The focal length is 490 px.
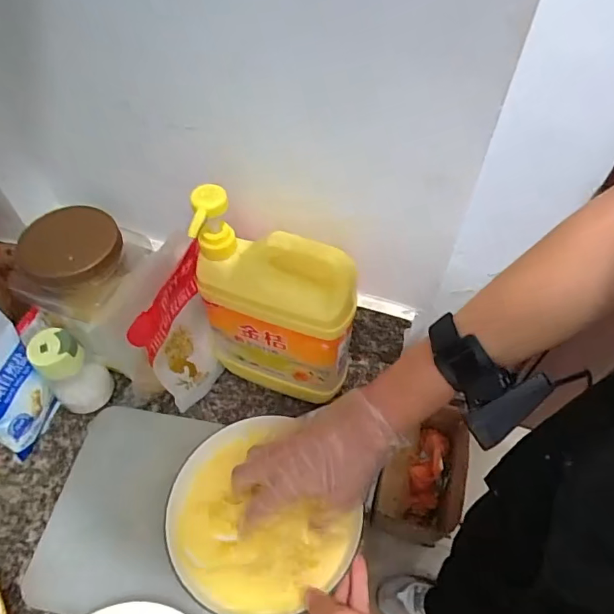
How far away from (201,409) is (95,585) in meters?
0.192

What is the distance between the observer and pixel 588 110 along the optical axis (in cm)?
62.6

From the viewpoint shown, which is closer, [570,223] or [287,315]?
[570,223]

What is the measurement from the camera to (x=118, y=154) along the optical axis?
47.2 centimetres

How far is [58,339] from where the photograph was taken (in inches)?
19.04

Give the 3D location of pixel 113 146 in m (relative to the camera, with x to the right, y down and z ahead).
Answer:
(-0.184, -0.154, 0.464)

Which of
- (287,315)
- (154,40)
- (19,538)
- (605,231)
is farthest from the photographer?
(19,538)

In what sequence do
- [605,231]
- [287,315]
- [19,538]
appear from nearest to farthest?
[605,231]
[287,315]
[19,538]

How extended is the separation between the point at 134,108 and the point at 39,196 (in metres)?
0.206

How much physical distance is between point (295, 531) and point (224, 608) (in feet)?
0.284

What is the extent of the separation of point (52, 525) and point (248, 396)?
0.232 metres

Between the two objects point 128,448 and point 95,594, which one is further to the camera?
point 128,448

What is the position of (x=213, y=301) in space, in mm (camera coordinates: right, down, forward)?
(-87, -5, 452)

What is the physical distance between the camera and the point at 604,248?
0.310 m

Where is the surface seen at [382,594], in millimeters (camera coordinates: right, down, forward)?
(171, 652, 1099)

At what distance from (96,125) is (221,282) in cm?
19.1

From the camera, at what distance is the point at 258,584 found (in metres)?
0.433

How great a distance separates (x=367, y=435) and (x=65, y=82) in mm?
396

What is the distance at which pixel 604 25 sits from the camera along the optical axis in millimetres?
554

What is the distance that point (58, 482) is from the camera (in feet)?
1.673

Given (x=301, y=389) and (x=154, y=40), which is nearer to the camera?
(x=154, y=40)

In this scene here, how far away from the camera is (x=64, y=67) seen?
40.8cm

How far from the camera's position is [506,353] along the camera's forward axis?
36.0cm
